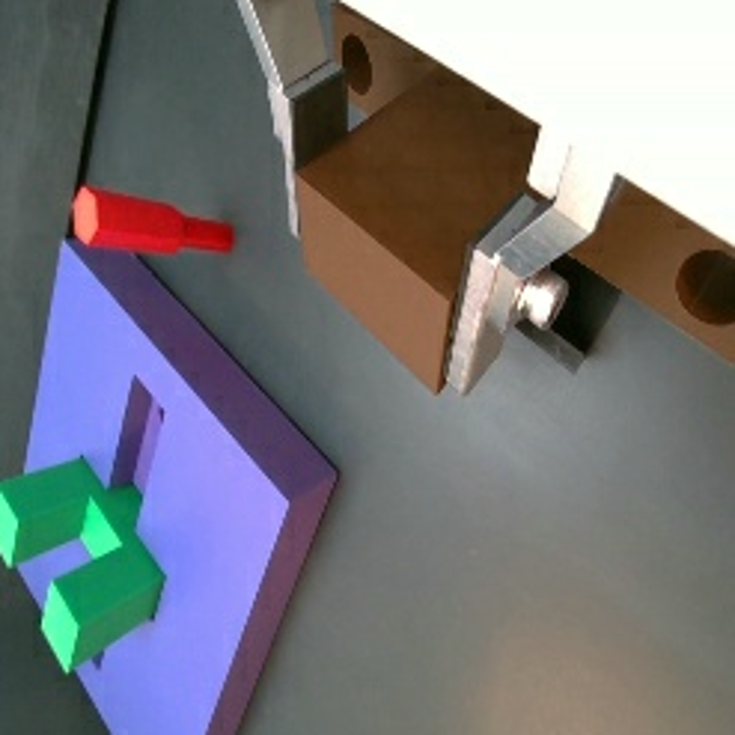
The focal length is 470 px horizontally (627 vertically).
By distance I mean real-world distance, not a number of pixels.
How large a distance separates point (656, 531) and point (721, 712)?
6.3 cm

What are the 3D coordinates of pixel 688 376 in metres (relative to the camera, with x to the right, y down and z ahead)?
(0.140, 0.003, 0.204)

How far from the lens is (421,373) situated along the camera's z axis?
0.468 ft

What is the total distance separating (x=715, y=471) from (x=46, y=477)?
386mm

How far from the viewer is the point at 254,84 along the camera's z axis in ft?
1.00

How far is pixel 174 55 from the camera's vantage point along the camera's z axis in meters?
0.34

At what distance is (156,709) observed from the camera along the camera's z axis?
0.32 meters

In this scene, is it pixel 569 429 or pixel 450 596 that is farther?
pixel 450 596

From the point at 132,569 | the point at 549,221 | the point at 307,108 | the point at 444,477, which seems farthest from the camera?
the point at 132,569

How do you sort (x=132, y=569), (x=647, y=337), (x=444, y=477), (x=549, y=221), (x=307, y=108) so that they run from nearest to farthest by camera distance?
(x=549, y=221), (x=307, y=108), (x=647, y=337), (x=444, y=477), (x=132, y=569)

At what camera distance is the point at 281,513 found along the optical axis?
0.814 feet

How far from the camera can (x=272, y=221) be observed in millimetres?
304

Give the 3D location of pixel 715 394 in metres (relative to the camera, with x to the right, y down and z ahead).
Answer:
(0.148, 0.009, 0.200)

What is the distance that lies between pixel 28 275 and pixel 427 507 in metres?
0.38

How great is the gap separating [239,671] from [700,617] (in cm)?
25.5

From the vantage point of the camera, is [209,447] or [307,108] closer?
[307,108]

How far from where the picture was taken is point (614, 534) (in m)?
0.22

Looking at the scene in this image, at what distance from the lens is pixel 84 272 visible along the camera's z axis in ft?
1.04

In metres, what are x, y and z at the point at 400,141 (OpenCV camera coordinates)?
(0.011, -0.059, 0.163)

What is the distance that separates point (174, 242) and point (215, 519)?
0.414 feet

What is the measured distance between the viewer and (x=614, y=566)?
223 millimetres

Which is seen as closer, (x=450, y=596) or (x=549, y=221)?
(x=549, y=221)

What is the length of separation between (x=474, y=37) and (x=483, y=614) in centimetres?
23.4
